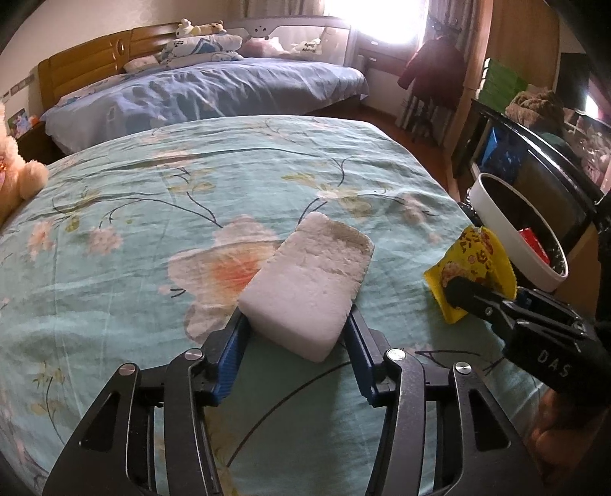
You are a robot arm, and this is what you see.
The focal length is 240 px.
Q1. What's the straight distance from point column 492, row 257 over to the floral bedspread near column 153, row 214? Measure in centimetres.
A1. Around 25.9 centimetres

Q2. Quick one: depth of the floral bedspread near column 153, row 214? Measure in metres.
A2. Around 0.176 metres

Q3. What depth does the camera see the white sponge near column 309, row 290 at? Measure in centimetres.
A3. Around 10.9 centimetres

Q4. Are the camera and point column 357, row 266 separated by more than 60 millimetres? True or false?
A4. True

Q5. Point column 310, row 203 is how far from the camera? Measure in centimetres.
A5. Around 19.9 centimetres

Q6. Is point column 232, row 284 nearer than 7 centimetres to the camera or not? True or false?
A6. False

